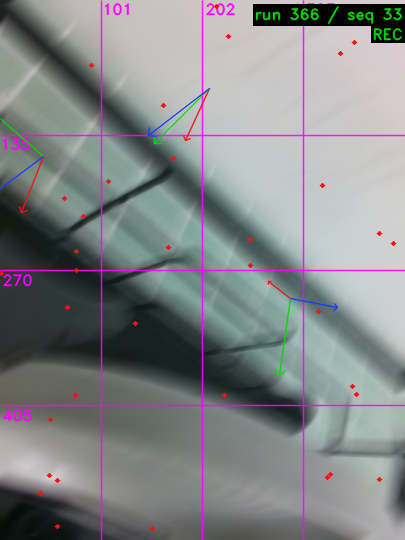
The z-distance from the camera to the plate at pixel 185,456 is 10.0 cm.
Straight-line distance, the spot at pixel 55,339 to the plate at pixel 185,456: 3.7 cm.
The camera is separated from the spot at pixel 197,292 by 35.9 cm.
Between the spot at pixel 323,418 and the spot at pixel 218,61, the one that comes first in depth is the spot at pixel 218,61.
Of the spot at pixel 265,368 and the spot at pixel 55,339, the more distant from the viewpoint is the spot at pixel 265,368.
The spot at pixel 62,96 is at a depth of 33.3 cm.
